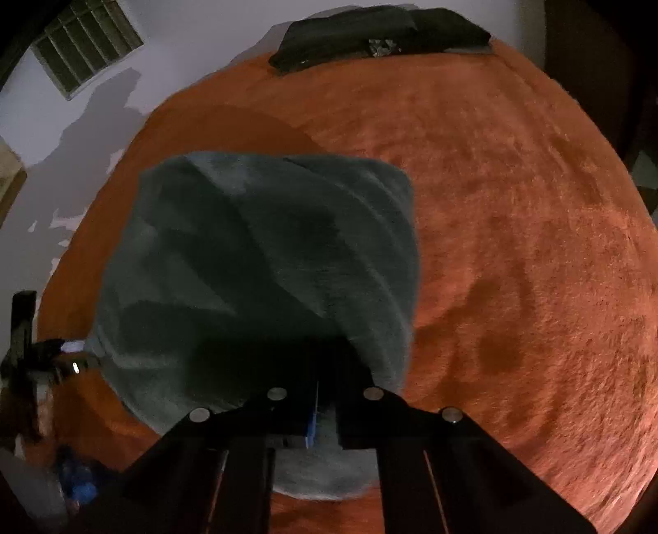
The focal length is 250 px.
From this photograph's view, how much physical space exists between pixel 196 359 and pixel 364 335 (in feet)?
0.280

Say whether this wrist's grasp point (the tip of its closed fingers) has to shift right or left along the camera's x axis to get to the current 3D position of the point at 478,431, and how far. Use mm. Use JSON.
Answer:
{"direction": "right", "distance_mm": 44}

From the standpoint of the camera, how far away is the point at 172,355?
114 millimetres

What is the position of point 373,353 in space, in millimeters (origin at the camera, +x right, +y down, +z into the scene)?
(20, 34, 108)

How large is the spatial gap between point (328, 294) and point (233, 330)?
1.97 inches

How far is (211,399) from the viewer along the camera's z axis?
4.17 inches

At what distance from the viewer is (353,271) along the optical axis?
0.384 feet

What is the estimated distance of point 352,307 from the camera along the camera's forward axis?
11.3 centimetres

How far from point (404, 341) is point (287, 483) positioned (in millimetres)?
92

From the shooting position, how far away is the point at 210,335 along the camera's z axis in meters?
0.116

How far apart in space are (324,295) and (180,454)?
88mm

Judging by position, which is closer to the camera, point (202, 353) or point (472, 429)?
point (472, 429)

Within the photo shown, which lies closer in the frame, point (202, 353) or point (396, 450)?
point (396, 450)

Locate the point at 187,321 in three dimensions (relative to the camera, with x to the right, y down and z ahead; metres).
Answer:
(-0.076, 0.024, 0.120)

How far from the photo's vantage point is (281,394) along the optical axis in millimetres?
80

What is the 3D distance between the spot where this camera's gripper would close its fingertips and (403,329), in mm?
39

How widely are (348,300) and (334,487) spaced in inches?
3.81

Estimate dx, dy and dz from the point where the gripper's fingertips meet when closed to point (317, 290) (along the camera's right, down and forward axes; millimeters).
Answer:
(-6, -30, -13)

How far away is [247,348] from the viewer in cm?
11.3

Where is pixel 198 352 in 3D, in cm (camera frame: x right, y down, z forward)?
(-6.6, 3.9, 11.4)

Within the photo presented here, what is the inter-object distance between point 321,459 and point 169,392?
8.7 cm

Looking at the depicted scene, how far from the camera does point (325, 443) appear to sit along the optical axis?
0.310 feet

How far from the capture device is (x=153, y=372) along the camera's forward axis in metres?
0.112

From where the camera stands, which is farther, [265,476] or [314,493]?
[314,493]

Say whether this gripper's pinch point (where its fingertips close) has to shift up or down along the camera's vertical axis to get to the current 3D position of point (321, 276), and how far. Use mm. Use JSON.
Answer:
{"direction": "up", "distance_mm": 36}
